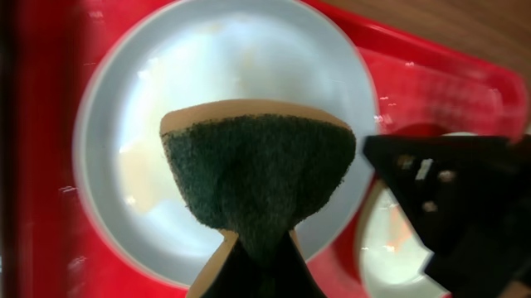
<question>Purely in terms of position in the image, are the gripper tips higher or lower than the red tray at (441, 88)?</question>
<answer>lower</answer>
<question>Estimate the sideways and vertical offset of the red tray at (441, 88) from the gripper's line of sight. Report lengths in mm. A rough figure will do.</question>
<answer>right by 156 mm / up by 17 mm</answer>
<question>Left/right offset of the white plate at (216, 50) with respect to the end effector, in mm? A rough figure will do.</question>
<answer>left by 28 mm</answer>
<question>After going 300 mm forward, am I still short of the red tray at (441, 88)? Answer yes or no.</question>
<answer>no</answer>
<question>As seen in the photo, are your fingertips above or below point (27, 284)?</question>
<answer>above</answer>
